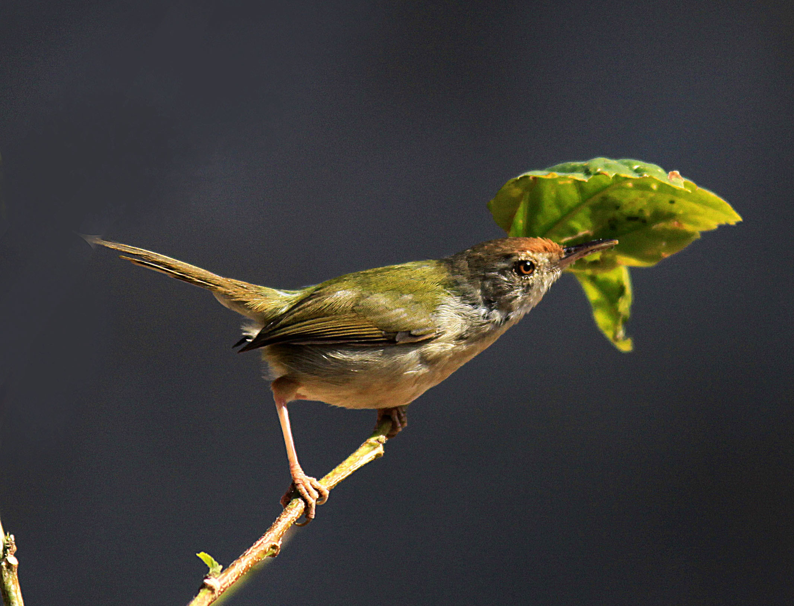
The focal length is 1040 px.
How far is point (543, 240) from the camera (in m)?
0.209
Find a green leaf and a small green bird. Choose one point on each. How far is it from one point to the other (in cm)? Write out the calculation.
Green leaf: at (610, 213), depth ~ 20.3 cm
Small green bird: at (378, 327), depth ~ 21.8 cm
Offset across the image ~ 5.1 cm
Depth offset = 21.8 - 20.3 = 1.5 cm
Total distance = sqrt(offset across the image**2 + depth offset**2) = sqrt(5.1**2 + 1.5**2) = 5.3 cm
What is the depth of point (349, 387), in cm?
21.6
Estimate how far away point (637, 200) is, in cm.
19.9
